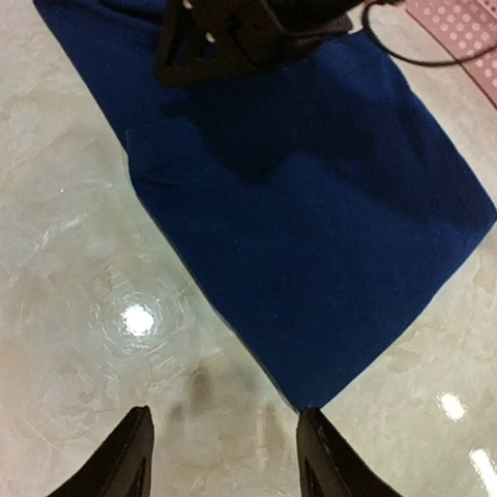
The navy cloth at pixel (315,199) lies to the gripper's right.
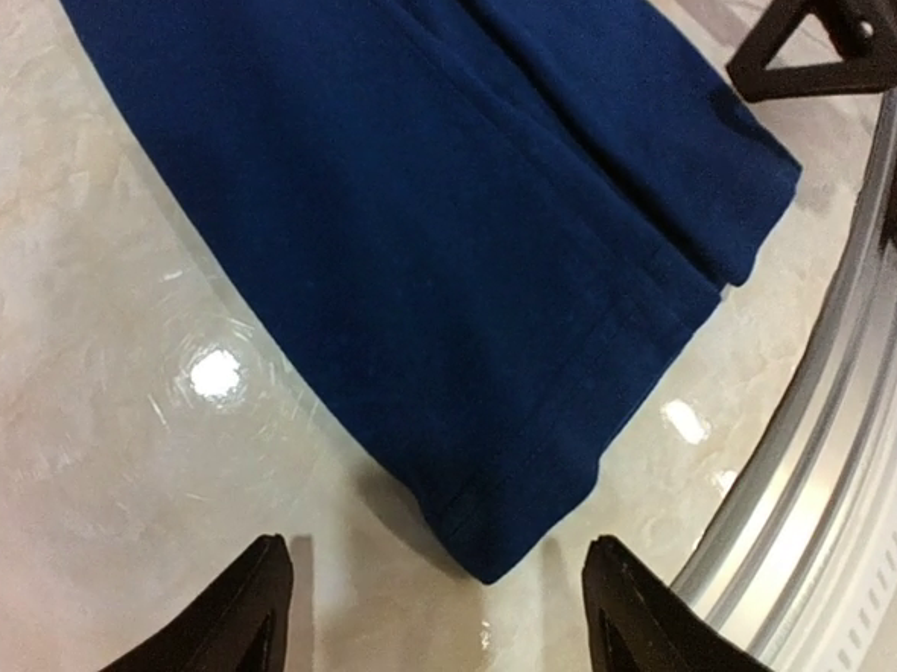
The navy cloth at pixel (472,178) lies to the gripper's right.
